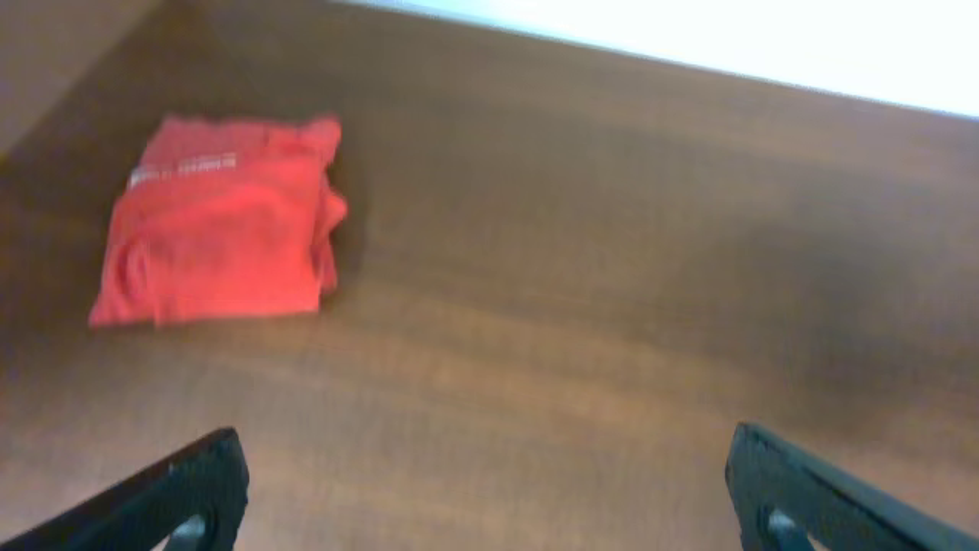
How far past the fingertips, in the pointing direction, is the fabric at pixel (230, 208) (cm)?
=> 31.8
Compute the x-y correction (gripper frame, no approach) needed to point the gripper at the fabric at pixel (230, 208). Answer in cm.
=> left by 21.5 and down by 5.7
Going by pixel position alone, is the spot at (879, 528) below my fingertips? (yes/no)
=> Yes
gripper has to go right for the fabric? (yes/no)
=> No
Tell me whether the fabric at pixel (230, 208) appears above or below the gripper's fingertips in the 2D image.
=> Above
